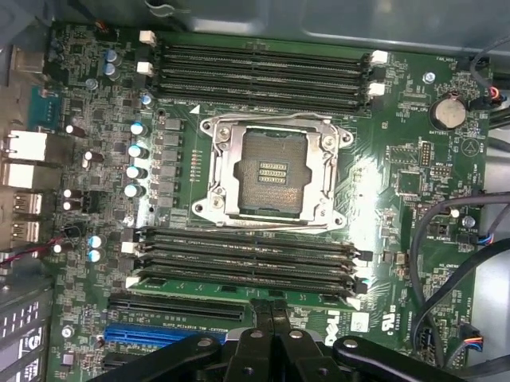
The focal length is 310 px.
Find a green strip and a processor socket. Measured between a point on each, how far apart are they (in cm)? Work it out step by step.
Green strip: at (243, 291), depth ≈ 19.5 cm
Processor socket: at (271, 170), depth ≈ 20.9 cm
Offset across the image ≈ 7.9 cm
Depth offset = 20.9 - 19.5 = 1.4 cm
Total distance = sqrt(offset across the image^2 + depth offset^2) = sqrt(7.9^2 + 1.4^2) = 8.0 cm
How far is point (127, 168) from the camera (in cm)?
20.7
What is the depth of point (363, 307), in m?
0.211
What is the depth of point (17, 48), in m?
0.189
